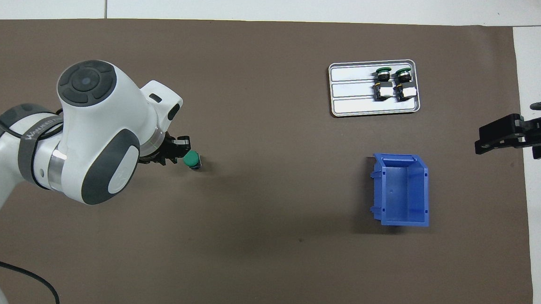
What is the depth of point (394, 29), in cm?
88.4
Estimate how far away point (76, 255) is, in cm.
82.0
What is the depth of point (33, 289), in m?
0.814
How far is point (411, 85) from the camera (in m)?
0.848
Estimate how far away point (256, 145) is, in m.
0.855
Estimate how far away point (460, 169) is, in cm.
85.0
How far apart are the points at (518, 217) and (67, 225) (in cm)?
117.8
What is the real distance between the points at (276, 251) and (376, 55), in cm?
59.5
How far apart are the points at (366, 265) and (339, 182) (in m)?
0.227
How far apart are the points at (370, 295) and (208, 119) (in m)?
0.624
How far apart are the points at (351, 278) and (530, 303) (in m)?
0.454
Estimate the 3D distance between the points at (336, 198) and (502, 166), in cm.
44.4
